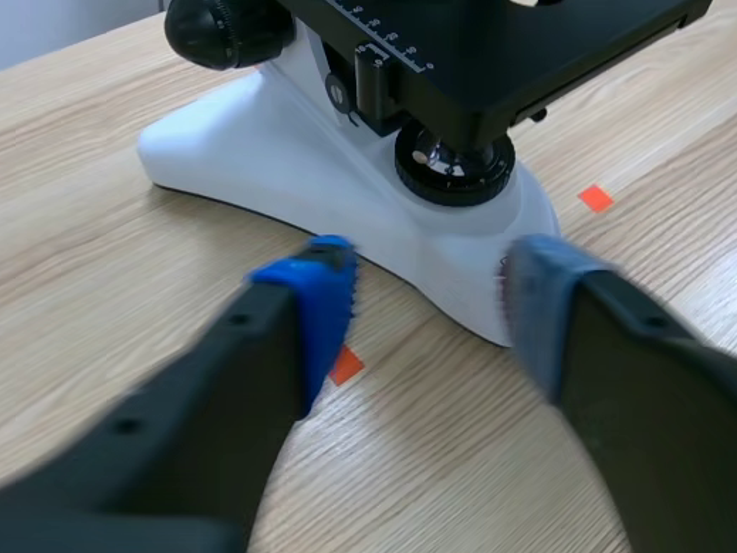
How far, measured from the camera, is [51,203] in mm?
391

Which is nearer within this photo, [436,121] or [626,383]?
[626,383]

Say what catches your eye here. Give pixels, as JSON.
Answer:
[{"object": "round lamp housing", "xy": [453, 164]}]

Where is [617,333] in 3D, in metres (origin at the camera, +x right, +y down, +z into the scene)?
(0.047, 0.011, 0.104)

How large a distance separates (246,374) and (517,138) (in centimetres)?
36.9

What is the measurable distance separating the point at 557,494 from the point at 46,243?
34.8 cm

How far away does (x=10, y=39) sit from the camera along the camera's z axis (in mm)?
1197

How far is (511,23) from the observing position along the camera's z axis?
0.624ft

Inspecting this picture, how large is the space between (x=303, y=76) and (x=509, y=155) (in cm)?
12.4

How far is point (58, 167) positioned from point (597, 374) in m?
0.417

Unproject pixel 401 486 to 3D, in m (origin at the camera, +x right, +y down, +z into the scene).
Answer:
(0.017, 0.107, 0.285)

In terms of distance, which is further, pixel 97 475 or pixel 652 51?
pixel 652 51

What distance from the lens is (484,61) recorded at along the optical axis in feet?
0.587

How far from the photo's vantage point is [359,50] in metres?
0.184

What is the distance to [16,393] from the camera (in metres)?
0.315

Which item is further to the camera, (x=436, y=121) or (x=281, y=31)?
(x=281, y=31)

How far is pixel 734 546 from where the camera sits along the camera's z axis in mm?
78

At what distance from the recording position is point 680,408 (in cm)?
8.8
